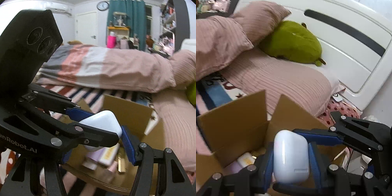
the spot at 293,152–the white headboard at 351,46 distance - 659mm
nearest to cam (the spot at 293,94|the white headboard at 351,46) - the spot at 293,94
farther one between the spot at 287,128 and the spot at 293,152 - the spot at 287,128
distance camera to the spot at 338,62 - 628mm
foreground pick, the spot at 277,126 vs the spot at 309,124 - the spot at 309,124
the spot at 374,73 depth value - 527mm
